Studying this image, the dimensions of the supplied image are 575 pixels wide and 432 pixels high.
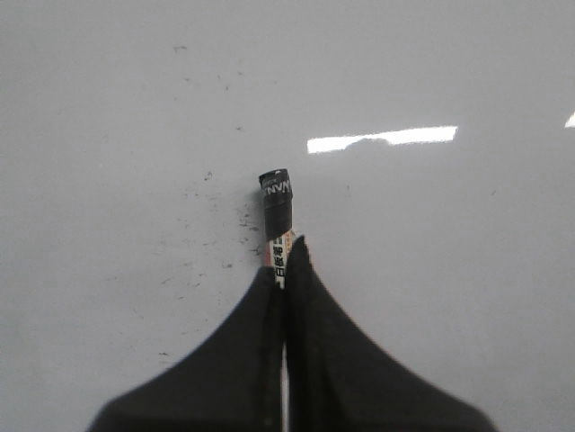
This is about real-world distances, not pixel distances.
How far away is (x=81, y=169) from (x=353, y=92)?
0.664ft

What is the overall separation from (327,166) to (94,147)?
167 millimetres

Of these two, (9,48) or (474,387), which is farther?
(474,387)

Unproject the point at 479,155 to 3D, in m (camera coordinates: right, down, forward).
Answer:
(0.140, -0.030, 0.324)

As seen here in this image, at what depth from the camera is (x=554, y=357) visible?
1.108 ft

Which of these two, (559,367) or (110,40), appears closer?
(110,40)

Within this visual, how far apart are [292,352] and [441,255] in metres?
0.256

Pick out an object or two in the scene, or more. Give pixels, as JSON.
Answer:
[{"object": "black-capped marker", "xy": [277, 205]}]

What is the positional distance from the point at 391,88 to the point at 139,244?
0.214m

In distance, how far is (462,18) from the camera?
0.314 m

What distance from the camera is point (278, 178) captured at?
242mm

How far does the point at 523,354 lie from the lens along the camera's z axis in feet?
1.108

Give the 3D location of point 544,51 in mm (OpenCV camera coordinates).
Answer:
(183, -103, 318)

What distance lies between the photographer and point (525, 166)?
325mm

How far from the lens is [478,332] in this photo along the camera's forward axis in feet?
1.101

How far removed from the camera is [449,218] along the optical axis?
327 mm

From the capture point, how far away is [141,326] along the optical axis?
32.7 cm
